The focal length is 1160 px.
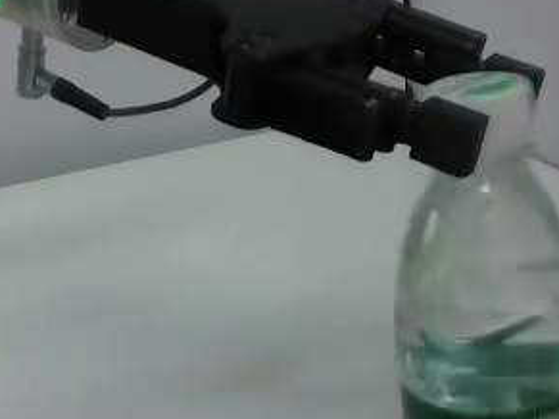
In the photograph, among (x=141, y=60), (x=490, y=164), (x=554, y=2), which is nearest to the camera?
(x=490, y=164)

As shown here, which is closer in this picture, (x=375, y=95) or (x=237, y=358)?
(x=375, y=95)

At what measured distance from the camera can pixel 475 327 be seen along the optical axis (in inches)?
13.99

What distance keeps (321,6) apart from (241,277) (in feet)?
1.038

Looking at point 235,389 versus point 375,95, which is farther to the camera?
point 235,389

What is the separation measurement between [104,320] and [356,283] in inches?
5.61

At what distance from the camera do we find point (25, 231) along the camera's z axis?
30.38 inches

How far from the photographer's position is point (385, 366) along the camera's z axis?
56.6cm

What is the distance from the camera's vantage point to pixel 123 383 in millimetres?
568

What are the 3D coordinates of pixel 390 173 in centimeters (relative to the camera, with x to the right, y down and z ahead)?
(7.8, -2.5, 82.1)

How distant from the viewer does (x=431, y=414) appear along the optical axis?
372 millimetres

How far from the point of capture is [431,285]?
36.0 cm

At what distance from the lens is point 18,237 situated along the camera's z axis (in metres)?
0.762

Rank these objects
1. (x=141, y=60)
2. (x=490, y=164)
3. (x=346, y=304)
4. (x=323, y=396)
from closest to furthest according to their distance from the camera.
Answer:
(x=490, y=164) < (x=323, y=396) < (x=346, y=304) < (x=141, y=60)

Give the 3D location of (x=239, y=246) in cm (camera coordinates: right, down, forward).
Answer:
(-2.5, 2.3, 71.9)

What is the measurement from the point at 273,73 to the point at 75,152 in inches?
21.92

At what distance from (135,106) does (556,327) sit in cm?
58.6

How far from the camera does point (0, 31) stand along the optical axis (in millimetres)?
841

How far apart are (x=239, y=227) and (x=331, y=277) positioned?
0.104m

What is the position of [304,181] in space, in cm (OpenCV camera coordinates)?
(1.7, -2.0, 81.8)

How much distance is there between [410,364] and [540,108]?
1.520 feet

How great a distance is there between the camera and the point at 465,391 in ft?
1.187

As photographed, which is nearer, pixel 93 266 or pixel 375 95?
pixel 375 95
